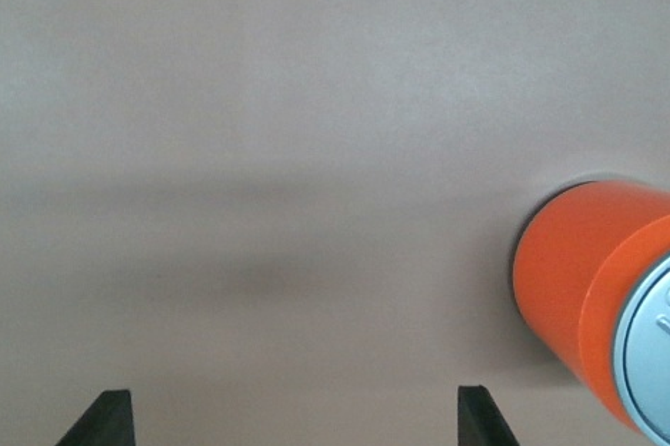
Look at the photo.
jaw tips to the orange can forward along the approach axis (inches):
7
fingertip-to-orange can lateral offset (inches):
9 right
